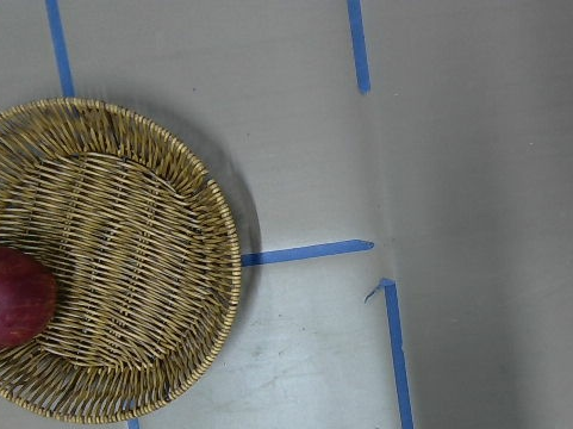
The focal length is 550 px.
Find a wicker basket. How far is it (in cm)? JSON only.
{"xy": [93, 190], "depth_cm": 45.1}
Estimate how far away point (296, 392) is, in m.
0.473
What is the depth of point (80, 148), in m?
0.442
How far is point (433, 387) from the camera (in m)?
0.470
